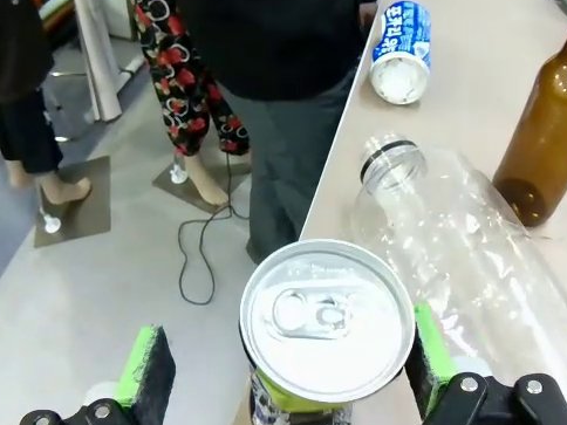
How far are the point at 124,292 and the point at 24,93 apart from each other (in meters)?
0.656

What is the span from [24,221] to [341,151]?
147.5cm

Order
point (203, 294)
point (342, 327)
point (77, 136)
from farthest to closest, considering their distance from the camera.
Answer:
point (77, 136) → point (203, 294) → point (342, 327)

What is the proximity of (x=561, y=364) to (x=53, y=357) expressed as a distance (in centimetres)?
124.8

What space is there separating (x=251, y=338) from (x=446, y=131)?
0.284m

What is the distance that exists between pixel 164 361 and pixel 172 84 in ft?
3.342

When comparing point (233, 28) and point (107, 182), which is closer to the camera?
point (233, 28)

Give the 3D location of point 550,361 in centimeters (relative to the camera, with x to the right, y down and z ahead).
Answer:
(15.6, 8.5, 20.2)

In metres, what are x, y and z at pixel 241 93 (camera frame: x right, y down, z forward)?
(-0.066, -0.193, 0.665)

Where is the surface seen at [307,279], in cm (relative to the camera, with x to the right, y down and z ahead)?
(0.7, 2.0, 12.6)

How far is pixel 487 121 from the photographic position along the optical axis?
0.345m

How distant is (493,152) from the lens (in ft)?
1.048

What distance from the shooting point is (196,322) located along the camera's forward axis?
1.161m

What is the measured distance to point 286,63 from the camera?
60.1 centimetres

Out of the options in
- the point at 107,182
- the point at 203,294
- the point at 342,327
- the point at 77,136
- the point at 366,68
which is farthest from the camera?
the point at 77,136

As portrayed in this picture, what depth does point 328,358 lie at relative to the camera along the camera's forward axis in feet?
0.371

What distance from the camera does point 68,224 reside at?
1374mm

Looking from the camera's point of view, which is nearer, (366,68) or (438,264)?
(438,264)

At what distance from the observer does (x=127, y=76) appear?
6.248 feet

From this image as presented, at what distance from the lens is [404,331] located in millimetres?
118

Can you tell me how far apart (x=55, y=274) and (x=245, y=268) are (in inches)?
24.92

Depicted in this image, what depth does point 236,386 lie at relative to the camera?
1.045 metres
